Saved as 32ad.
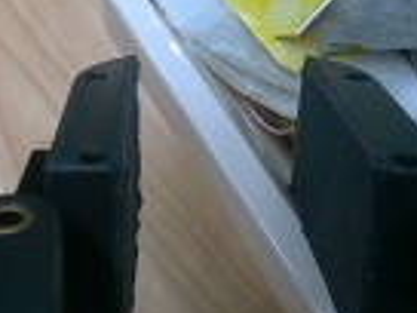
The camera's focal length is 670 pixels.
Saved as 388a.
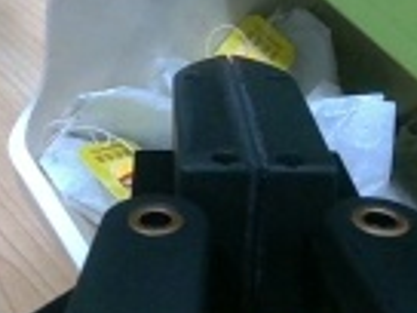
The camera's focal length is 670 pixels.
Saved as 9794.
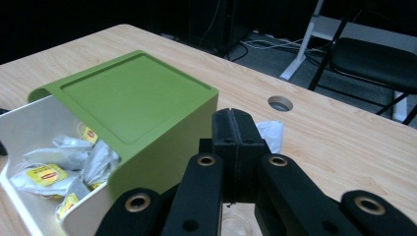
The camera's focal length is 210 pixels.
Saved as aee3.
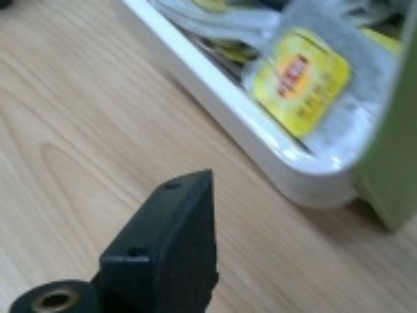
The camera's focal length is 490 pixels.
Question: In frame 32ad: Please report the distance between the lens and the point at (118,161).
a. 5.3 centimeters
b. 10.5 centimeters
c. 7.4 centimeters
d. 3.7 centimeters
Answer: c

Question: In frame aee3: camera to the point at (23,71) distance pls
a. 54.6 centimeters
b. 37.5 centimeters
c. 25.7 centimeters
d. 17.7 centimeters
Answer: c

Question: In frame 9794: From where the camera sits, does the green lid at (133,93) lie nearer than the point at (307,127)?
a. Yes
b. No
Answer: a

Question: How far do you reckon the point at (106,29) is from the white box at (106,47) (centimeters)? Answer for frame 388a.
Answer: 0.7 centimeters.

